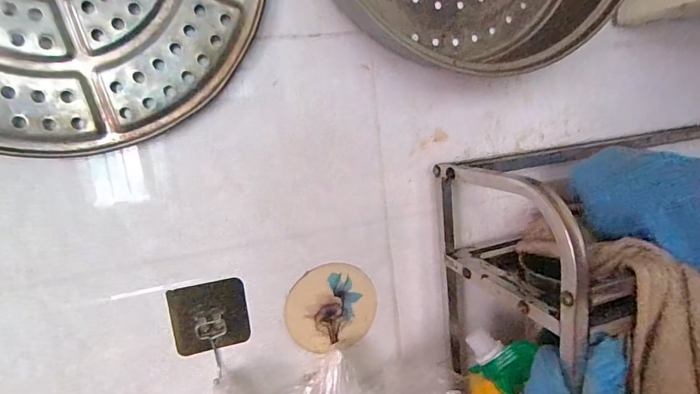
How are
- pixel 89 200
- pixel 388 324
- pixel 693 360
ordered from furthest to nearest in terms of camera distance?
pixel 388 324, pixel 89 200, pixel 693 360

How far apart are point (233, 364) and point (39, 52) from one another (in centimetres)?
25.1

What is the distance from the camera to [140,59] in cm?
25.8

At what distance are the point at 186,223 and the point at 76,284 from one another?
8.2 cm

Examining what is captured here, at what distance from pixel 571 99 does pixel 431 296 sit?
0.226 meters

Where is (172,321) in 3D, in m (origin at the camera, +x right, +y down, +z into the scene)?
(-0.133, 0.094, 0.298)

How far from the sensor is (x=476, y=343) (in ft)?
1.034

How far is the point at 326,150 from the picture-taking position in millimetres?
315

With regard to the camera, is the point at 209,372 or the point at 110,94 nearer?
the point at 110,94

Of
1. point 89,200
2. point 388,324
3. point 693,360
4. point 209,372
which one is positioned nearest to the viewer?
point 693,360

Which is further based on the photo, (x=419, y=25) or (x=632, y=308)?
(x=419, y=25)

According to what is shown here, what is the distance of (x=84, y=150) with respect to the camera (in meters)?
0.256

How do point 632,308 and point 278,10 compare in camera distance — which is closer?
point 632,308

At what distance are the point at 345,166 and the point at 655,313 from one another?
8.72 inches

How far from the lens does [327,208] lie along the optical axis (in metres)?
0.323

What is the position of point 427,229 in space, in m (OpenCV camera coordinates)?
(0.068, 0.028, 0.346)

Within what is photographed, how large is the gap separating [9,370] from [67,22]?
23.1 cm

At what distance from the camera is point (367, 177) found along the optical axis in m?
0.327

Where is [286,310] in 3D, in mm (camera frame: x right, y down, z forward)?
(-52, 92, 323)

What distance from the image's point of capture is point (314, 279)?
326 mm

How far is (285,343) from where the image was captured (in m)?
0.325

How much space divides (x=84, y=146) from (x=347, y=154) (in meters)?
0.181

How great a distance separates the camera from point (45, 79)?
243mm
